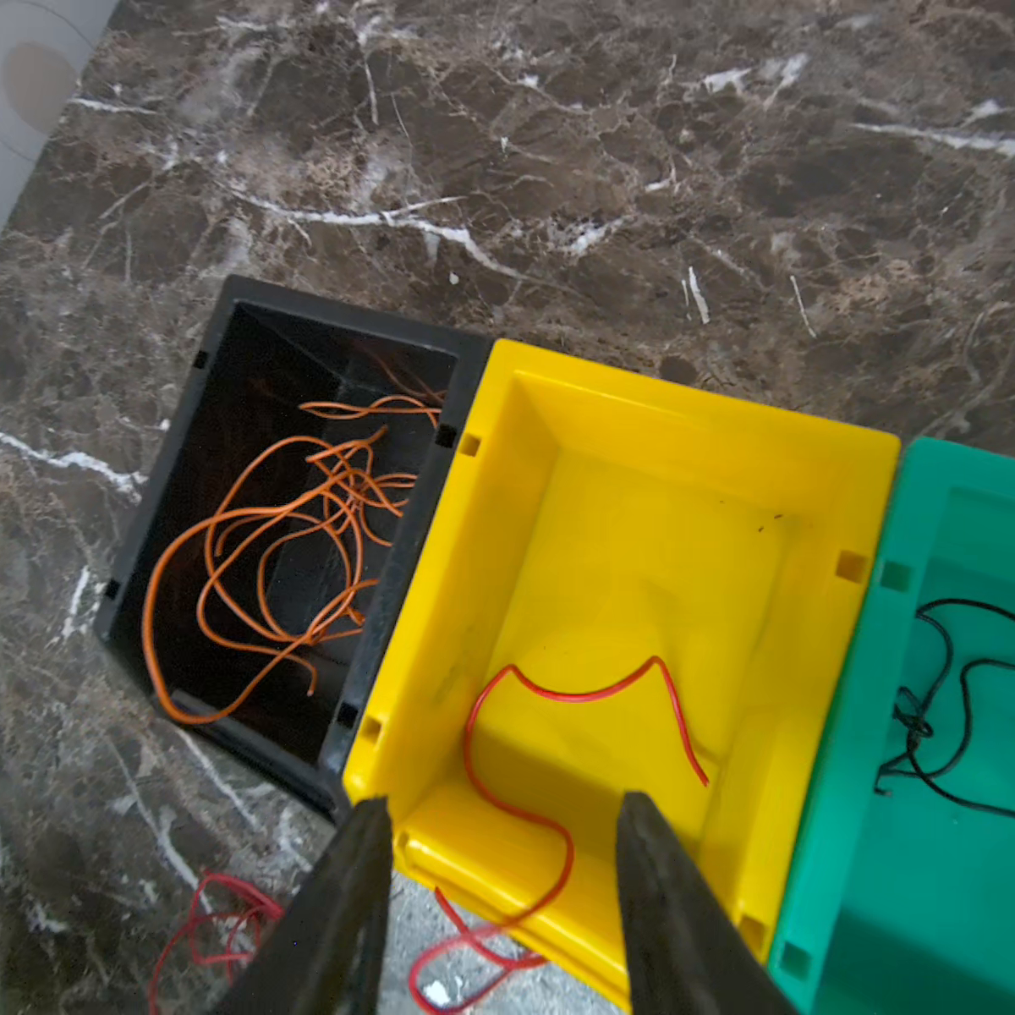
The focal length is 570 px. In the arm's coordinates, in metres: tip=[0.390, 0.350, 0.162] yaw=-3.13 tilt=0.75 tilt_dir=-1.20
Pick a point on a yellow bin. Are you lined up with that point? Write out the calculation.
Yellow bin: pixel (622, 386)
Where the gripper would land if lowered vertically: (609, 717)
Offset right in the image ≈ 0.018 m
Offset up in the image ≈ 0.098 m
Image right, in the arm's axes = (cos(yaw), sin(yaw)) = (cos(-3.13), sin(-3.13)) = (-1.000, -0.012)
Image up, in the arm's axes = (-sin(yaw), cos(yaw)) = (0.012, -1.000)
Move = offset right × image right + offset up × image up = 0.018 × (-1.000, -0.012) + 0.098 × (0.012, -1.000) = (-0.017, -0.098) m
New position = tip + move = (0.390, 0.350) + (-0.017, -0.098) = (0.373, 0.252) m
Distance to move = √((-0.017)² + (-0.098)²) = 0.099 m
Lined up (within 0.02 m)? 0.099 ≥ 0.02, so no
